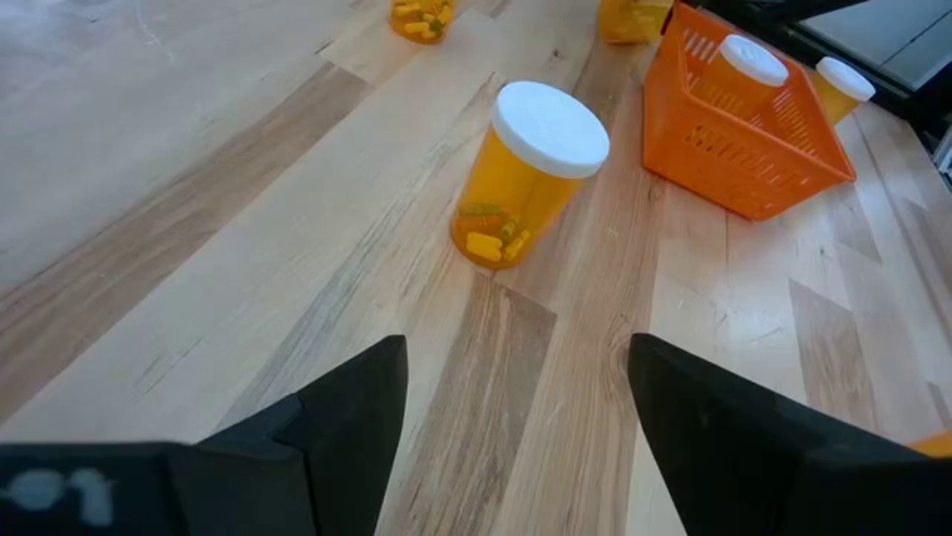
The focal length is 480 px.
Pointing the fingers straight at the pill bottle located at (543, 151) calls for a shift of 11 millimeters to the right and 39 millimeters up.
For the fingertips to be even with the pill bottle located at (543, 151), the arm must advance 68 millimeters.
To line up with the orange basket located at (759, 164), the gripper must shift right.
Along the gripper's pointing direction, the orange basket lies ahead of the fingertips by 192 millimeters.
